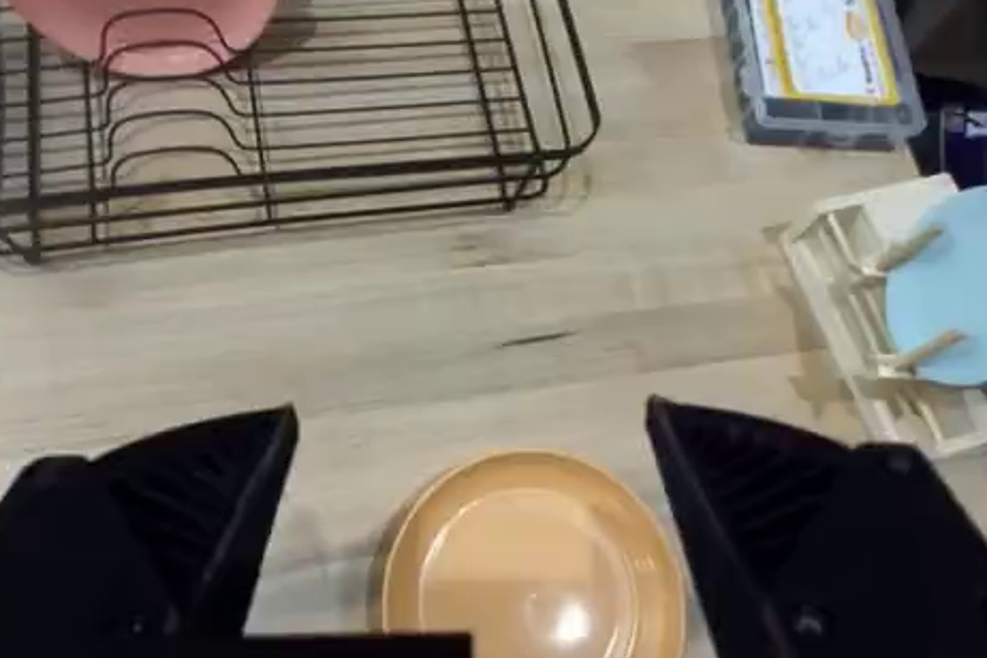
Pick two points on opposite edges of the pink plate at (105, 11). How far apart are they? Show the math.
Actual size ≈ 15.0 cm
Edges: (30, 23), (265, 23)
Size in pixels = 265 - 30 = 235 px
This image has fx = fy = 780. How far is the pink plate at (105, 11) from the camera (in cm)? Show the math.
Depth = focal length * actual size / size in pixels = 780 * 15.0 / 235 = 49.8 cm
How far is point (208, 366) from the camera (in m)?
0.495
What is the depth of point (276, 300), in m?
0.516
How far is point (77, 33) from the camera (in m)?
0.524
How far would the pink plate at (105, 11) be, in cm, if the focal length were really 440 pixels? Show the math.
Depth = focal length * actual size / size in pixels = 440 * 15.0 / 235 = 28.1 cm
